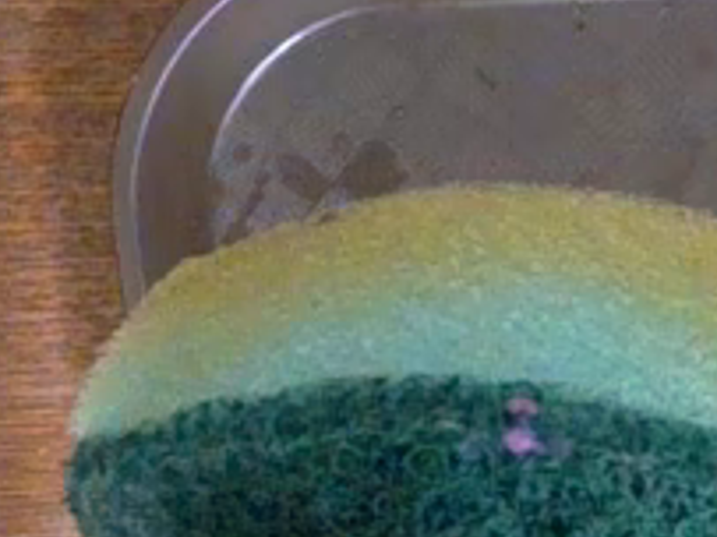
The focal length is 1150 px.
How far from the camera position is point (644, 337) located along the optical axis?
6.4cm

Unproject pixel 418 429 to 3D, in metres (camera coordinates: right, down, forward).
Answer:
(0.004, 0.009, 0.064)

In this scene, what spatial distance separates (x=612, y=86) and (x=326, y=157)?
54 millimetres

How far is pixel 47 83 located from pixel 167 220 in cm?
3.1

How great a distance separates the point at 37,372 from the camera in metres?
0.219

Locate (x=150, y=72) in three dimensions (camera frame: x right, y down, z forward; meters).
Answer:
(-0.032, -0.031, 0.194)

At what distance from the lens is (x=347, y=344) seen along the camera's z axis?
0.066 m

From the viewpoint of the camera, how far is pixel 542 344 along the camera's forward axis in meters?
0.064

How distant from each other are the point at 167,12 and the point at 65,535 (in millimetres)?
97

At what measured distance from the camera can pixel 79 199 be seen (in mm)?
214

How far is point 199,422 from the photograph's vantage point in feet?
0.222

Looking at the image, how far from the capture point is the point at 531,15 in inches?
8.16

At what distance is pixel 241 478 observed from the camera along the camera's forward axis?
69 millimetres

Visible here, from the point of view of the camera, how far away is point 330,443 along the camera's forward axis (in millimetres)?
66

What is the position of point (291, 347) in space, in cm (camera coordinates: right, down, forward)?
(-0.3, 0.5, 6.7)
